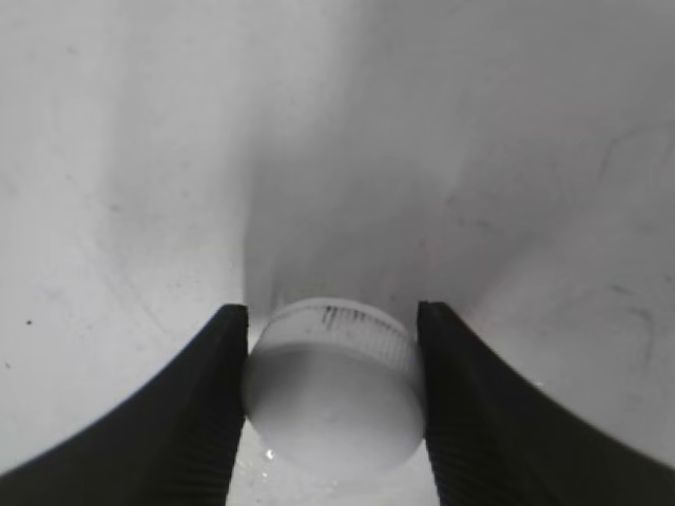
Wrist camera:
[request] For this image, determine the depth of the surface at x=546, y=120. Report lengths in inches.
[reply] 4.1 in.
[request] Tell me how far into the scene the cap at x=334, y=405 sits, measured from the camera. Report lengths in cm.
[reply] 10.3 cm.
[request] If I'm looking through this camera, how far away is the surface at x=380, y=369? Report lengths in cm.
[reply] 10.0 cm.
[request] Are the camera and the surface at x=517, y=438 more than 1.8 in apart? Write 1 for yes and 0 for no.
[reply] 1
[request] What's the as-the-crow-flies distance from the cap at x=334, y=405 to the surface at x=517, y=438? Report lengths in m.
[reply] 0.043 m.
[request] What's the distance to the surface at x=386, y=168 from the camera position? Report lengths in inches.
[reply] 4.4 in.
